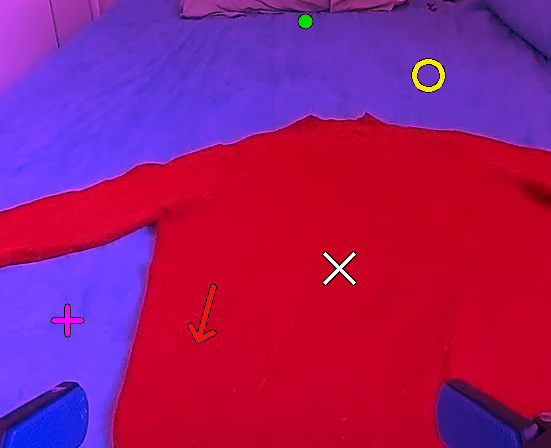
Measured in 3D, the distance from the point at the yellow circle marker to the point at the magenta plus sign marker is 775 mm.
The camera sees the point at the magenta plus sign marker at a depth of 458 mm.
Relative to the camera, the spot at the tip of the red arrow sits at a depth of 433 mm.
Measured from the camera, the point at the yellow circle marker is 951 mm away.
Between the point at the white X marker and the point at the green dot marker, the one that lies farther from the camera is the point at the green dot marker.
